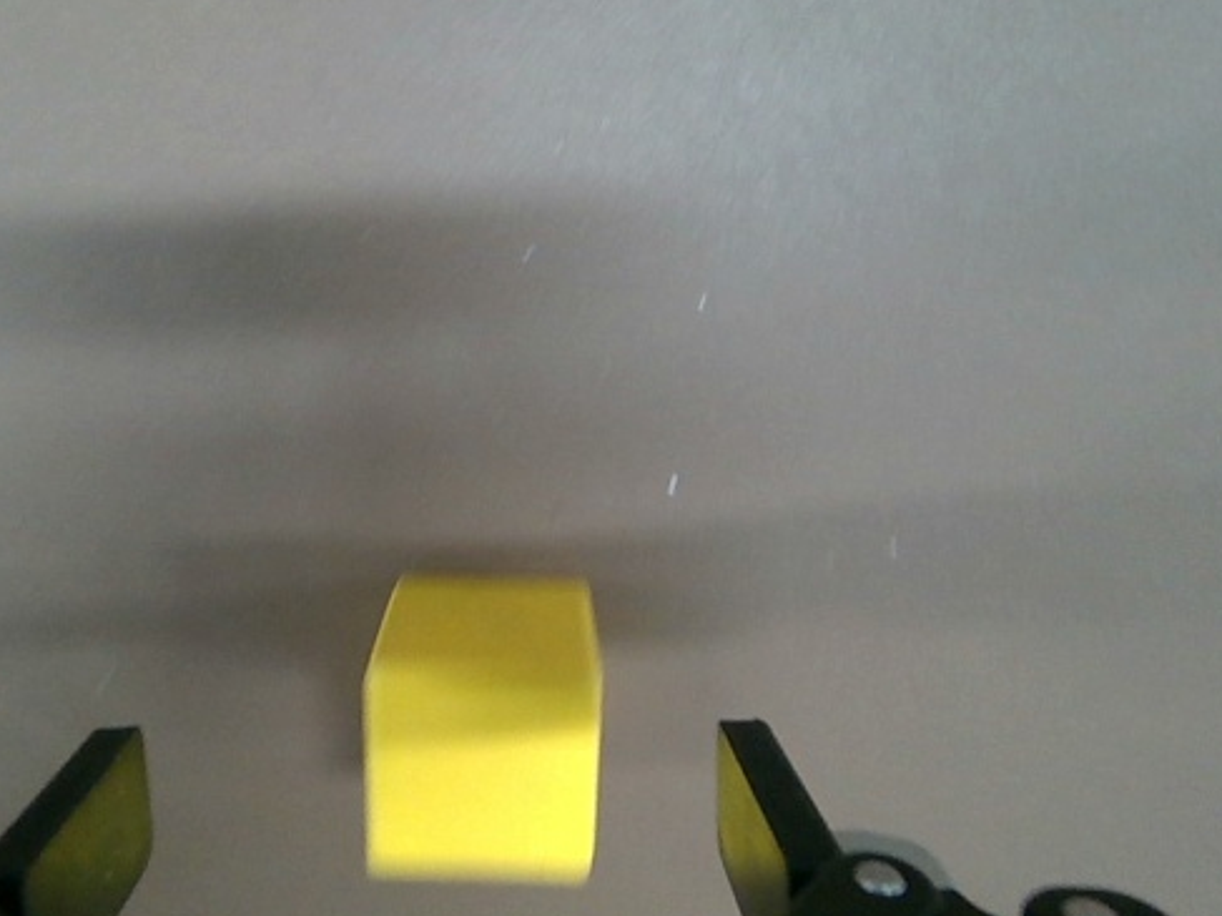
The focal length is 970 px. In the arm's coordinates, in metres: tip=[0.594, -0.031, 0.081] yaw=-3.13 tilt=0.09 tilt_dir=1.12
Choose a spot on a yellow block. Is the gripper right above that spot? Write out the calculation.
Yellow block: at (483, 761)
Where the gripper would land: (466, 555)
Offset right in the picture ≈ 0.006 m
Offset up in the picture ≈ -0.026 m
Picture right, in the arm's axes = (cos(yaw), sin(yaw)) = (cos(-3.13), sin(-3.13)) = (-1.000, -0.012)
Picture up, in the arm's axes = (-sin(yaw), cos(yaw)) = (0.012, -1.000)
Move = offset right * picture right + offset up * picture up = 0.006 * (-1.000, -0.012) + (-0.026) * (0.012, -1.000) = (-0.006, 0.026) m
New position = tip + move = (0.594, -0.031) + (-0.006, 0.026) = (0.588, -0.005) m
Length of the move = sqrt((-0.006)^2 + 0.026^2) = 0.027 m
Lined up (within 0.02 m)? 0.027 >= 0.02, so no
